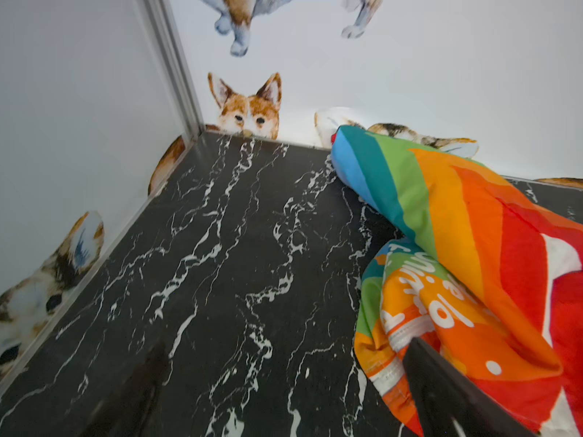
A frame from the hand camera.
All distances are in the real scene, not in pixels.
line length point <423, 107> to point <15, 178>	22 in.
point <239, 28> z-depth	15 in.
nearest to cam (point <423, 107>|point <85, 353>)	Point <85, 353>.
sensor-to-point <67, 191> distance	13 in.
